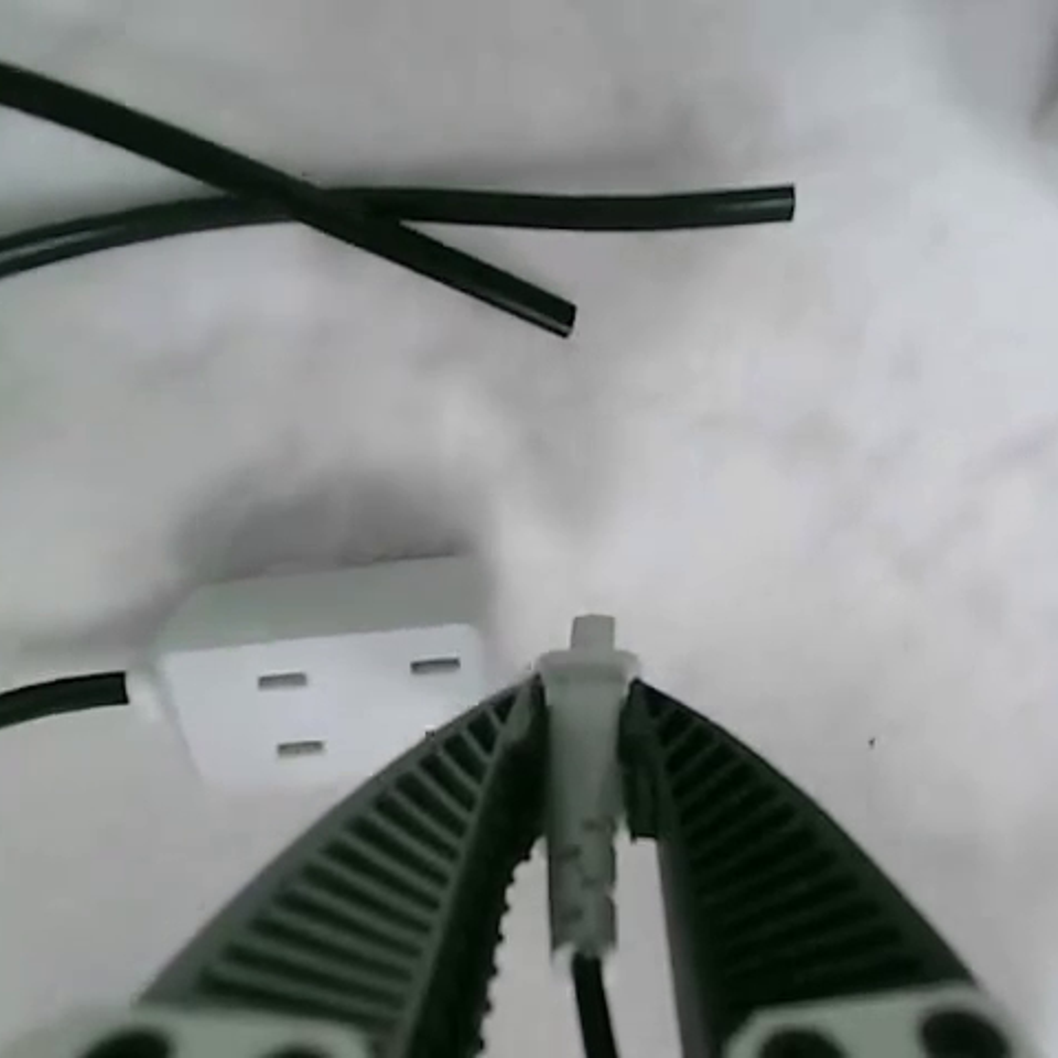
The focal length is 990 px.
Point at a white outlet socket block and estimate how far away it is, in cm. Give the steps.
Location: (322, 664)
Edges: (164, 700), (490, 659)
Size in pixels = √((490 - 164)² + (700 - 659)²) = 329 px
Actual size ≈ 5.0 cm
Distance = focal length · actual size / size in pixels = 990 · 5.0 / 329 = 15.0 cm
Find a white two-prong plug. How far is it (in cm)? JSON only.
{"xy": [580, 761], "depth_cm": 12.4}
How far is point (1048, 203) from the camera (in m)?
0.153
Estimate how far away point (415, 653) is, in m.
0.146
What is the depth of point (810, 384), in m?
0.159
